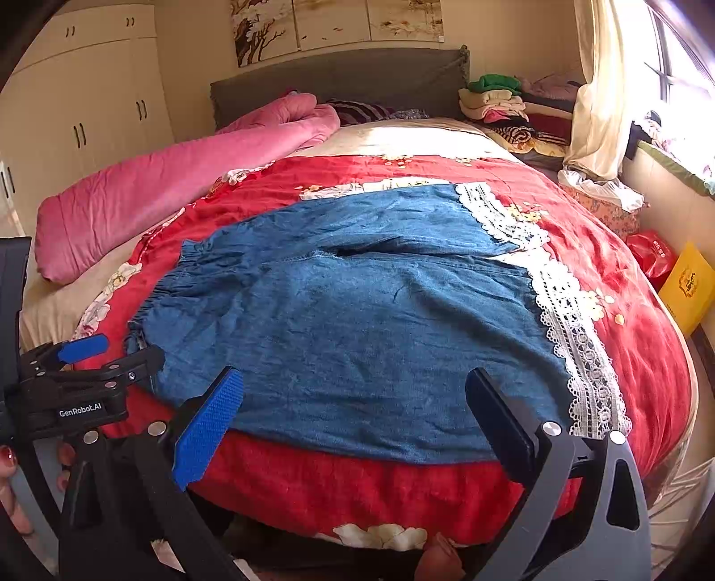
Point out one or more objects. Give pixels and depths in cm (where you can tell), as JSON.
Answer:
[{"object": "grey headboard", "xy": [340, 76], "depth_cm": 162.0}, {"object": "curtain", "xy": [599, 90]}, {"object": "yellow box", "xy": [688, 286]}]

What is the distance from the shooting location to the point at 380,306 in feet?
0.801

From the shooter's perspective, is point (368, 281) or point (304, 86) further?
point (304, 86)

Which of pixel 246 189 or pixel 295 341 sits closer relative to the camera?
pixel 295 341

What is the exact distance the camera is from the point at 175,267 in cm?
33.6

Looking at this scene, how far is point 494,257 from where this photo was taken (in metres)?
0.295

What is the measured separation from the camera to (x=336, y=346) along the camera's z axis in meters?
0.218

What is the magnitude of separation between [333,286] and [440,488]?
203 millimetres

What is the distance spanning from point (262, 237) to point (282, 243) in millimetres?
45

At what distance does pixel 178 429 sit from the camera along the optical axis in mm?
65

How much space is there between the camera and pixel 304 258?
0.297 meters

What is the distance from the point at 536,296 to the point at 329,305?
210 mm

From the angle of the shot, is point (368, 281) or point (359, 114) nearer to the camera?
point (368, 281)

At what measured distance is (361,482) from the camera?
158mm

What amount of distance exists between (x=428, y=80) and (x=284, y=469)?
7.531 feet

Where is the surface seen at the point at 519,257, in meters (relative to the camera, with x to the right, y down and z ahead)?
(0.202, -0.046, 0.292)

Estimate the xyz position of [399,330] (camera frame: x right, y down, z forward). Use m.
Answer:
(0.037, 0.029, 0.223)

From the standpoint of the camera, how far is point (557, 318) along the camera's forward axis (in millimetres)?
213
